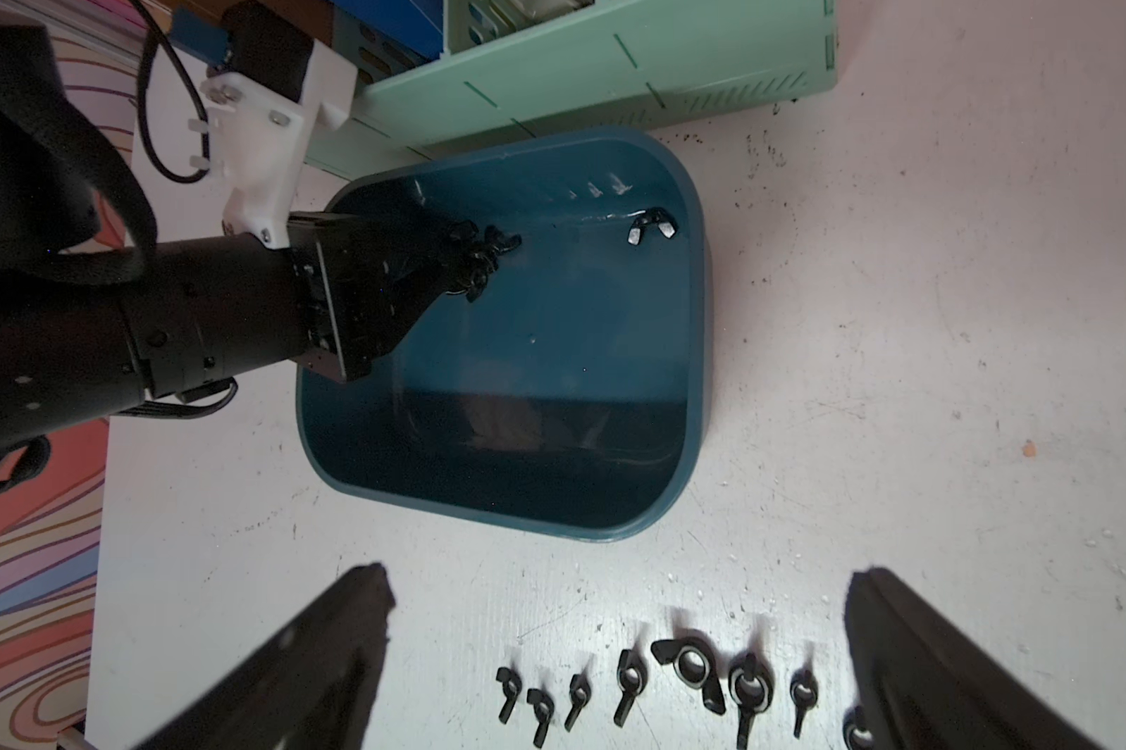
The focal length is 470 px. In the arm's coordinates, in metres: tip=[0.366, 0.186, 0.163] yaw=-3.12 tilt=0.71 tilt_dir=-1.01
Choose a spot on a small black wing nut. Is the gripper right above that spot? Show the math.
Small black wing nut: pixel (493, 248)
Where the gripper would land: (755, 478)
Offset right in the image ≈ -0.159 m
Offset up in the image ≈ 0.123 m
Image right, in the arm's axes = (cos(yaw), sin(yaw)) = (cos(-3.12), sin(-3.12)) = (-1.000, -0.022)
Image up, in the arm's axes = (-sin(yaw), cos(yaw)) = (0.022, -1.000)
Move = offset right * image right + offset up * image up = -0.159 * (-1.000, -0.022) + 0.123 * (0.022, -1.000) = (0.162, -0.120) m
Target = tip + move = (0.366, 0.186) + (0.162, -0.120) = (0.528, 0.066) m
Length of the move = sqrt(0.162^2 + (-0.120)^2) = 0.202 m
Lined up (within 0.02 m)? 0.202 >= 0.02, so no
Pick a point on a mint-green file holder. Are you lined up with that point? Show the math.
Mint-green file holder: pixel (597, 65)
Where the gripper would land: (755, 478)
Offset right in the image ≈ -0.057 m
Offset up in the image ≈ 0.179 m
Image right, in the arm's axes = (cos(yaw), sin(yaw)) = (cos(-3.12), sin(-3.12)) = (-1.000, -0.022)
Image up, in the arm's axes = (-sin(yaw), cos(yaw)) = (0.022, -1.000)
Move = offset right * image right + offset up * image up = -0.057 * (-1.000, -0.022) + 0.179 * (0.022, -1.000) = (0.061, -0.178) m
Target = tip + move = (0.366, 0.186) + (0.061, -0.178) = (0.427, 0.008) m
Length of the move = sqrt(0.061^2 + (-0.178)^2) = 0.188 m
Lined up (within 0.02 m)? 0.188 >= 0.02, so no
